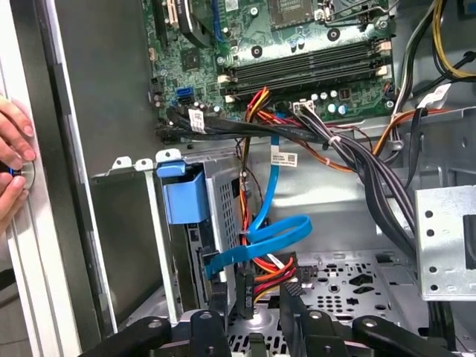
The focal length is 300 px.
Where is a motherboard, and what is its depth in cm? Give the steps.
Pixel: (320, 53)
Edges: (150, 61), (392, 61)
Size in the image = 392 − 150 = 242 px
Actual size ≈ 24.3 cm
Distance = focal length × actual size ÷ size in the image = 300 × 24.3 ÷ 242 = 30.1 cm
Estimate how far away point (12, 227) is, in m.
0.439
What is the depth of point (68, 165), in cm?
18.7
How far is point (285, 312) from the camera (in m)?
0.137
